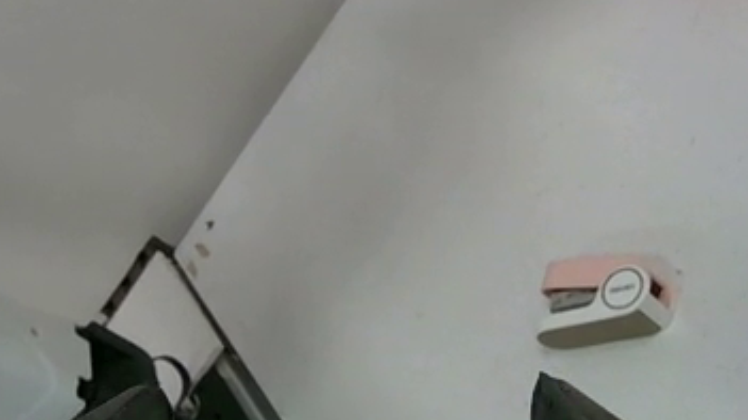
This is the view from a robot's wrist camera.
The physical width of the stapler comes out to 4 centimeters.
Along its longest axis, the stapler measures 6 centimeters.
